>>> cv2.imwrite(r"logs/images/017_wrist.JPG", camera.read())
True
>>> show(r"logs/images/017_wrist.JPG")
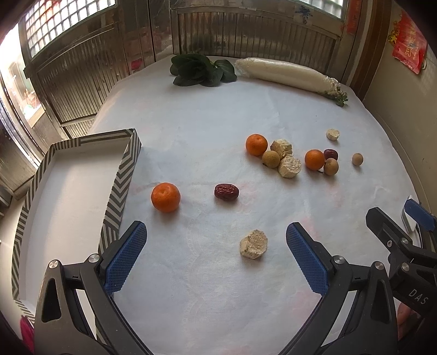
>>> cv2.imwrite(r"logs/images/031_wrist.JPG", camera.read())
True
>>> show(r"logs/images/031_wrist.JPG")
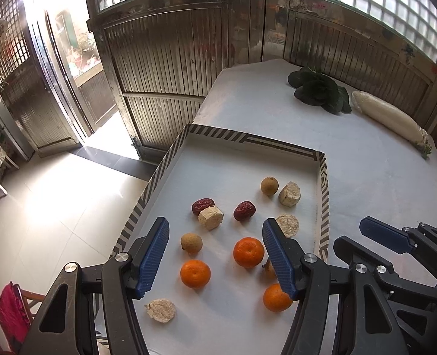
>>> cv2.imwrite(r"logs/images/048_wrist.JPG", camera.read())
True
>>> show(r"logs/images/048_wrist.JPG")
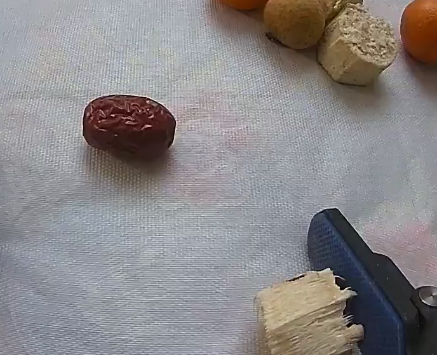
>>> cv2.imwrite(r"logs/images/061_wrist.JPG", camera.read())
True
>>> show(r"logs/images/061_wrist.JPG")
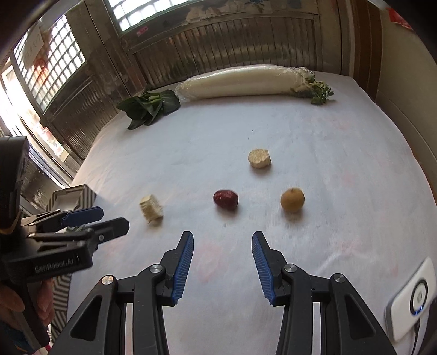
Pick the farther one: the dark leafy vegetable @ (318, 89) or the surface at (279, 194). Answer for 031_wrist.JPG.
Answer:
the dark leafy vegetable @ (318, 89)
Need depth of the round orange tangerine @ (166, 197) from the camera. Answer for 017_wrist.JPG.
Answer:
around 17.5 cm
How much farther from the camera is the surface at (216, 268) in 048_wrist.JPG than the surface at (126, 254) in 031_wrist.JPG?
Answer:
3.6 cm
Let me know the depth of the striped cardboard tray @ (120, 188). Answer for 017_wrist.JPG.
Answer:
around 18.2 cm
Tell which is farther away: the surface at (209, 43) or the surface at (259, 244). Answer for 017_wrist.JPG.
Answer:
the surface at (209, 43)
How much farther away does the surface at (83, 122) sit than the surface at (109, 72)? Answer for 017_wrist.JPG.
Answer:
around 20.5 cm
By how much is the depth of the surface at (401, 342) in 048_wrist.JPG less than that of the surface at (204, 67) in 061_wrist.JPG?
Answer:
37.2 cm
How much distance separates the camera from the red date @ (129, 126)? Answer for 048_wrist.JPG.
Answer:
around 11.2 cm
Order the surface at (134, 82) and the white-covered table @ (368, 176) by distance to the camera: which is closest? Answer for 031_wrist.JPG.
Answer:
the white-covered table @ (368, 176)
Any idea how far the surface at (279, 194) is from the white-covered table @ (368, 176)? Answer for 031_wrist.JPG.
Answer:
around 20.0 cm
